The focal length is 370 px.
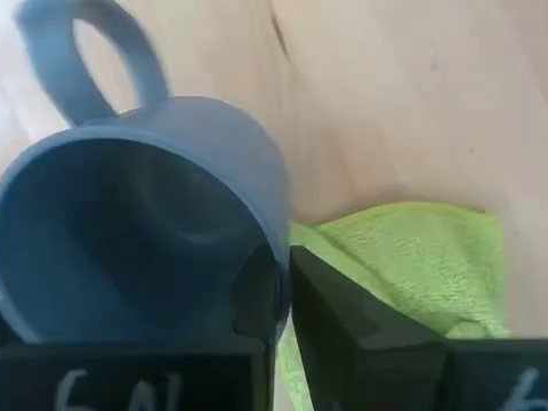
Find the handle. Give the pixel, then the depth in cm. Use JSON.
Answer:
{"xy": [94, 57], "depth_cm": 24.4}

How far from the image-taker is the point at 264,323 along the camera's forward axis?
64mm

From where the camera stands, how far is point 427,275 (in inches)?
7.60

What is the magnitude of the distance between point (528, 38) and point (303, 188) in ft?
0.445

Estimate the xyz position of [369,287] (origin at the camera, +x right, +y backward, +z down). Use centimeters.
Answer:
(5.1, -20.4, 4.4)

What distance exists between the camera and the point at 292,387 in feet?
0.740

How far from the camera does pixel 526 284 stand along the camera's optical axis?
0.207 metres

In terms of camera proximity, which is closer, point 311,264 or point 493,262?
point 311,264

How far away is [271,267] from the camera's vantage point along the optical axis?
90mm

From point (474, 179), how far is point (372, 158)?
0.176 ft

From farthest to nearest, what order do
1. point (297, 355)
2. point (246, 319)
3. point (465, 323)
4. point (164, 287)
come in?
point (297, 355)
point (465, 323)
point (164, 287)
point (246, 319)

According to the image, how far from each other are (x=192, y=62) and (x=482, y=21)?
162mm

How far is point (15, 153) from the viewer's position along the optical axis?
0.884ft

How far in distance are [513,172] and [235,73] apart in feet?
0.535

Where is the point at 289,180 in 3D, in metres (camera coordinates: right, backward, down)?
(0.009, -0.227, -0.015)

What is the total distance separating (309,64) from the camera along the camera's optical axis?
8.53 inches

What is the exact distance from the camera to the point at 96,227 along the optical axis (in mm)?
131

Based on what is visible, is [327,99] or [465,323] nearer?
[465,323]
